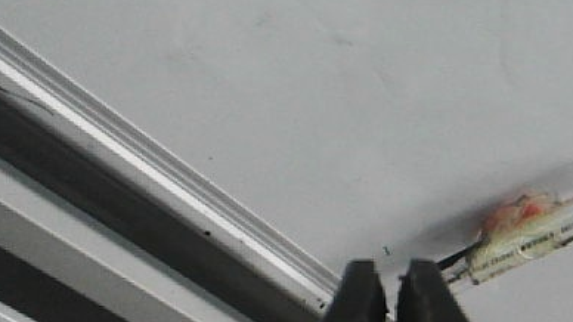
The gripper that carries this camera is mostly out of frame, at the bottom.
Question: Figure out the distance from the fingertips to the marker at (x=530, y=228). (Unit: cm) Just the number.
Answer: 17.6

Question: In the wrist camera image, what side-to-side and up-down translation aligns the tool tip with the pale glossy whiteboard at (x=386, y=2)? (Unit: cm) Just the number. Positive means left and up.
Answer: [0.1, 1.9]

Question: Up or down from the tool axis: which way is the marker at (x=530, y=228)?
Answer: down

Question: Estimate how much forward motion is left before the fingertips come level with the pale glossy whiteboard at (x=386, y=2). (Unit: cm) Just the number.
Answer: 14.4

